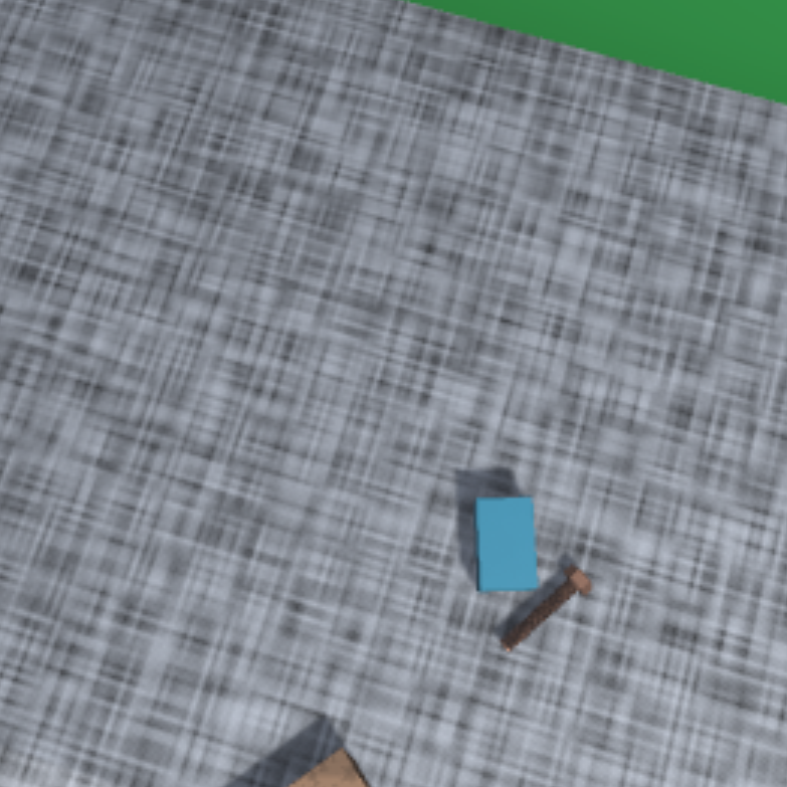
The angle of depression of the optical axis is 77 deg.
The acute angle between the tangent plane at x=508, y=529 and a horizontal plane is 0 deg.
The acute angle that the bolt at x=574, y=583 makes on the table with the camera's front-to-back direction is 53 deg.
